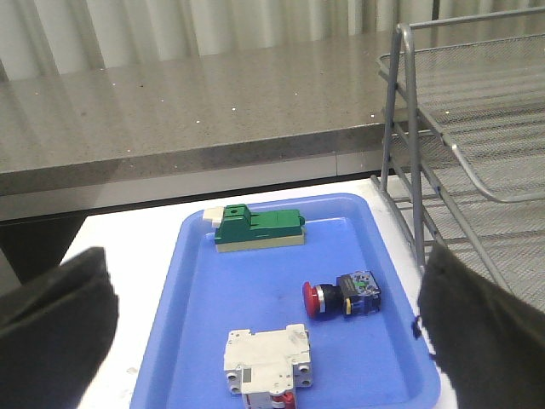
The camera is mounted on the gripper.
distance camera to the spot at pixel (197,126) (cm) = 71.7
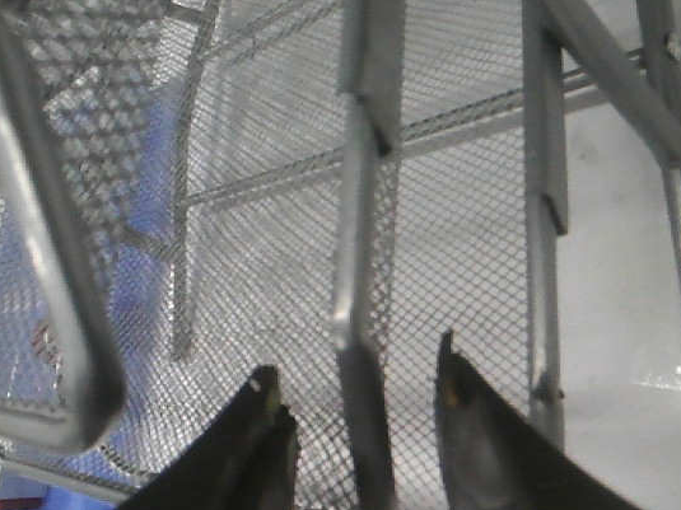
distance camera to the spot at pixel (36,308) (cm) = 12.5
